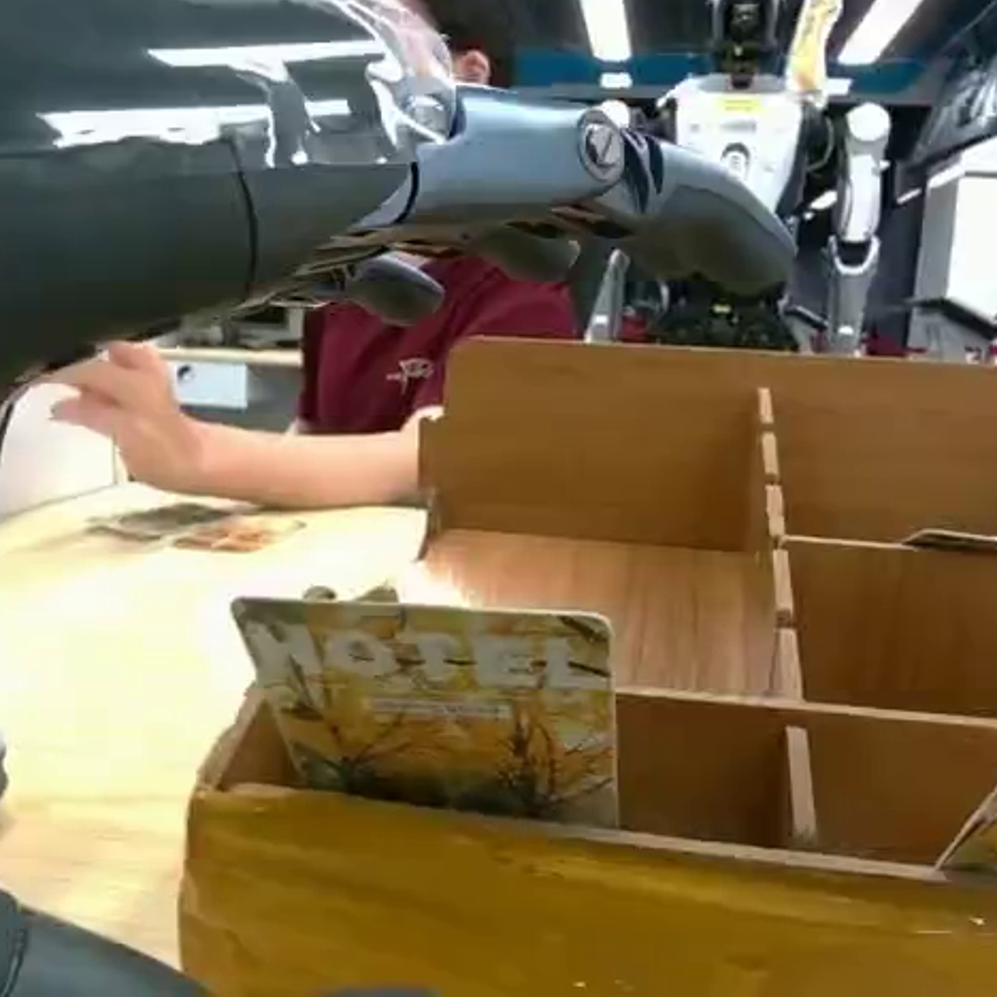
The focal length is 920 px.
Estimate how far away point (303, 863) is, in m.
0.140
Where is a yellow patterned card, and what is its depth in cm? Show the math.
Location: (444, 704)
Edges: (270, 702), (612, 721)
Apparent size = √((612 - 270)² + (721 - 702)²) = 343 px
Physical size ≈ 5.2 cm
Distance = focal length × physical size / apparent size = 920 × 5.2 / 343 = 13.9 cm
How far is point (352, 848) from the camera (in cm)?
13.8
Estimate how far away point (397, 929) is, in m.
0.138
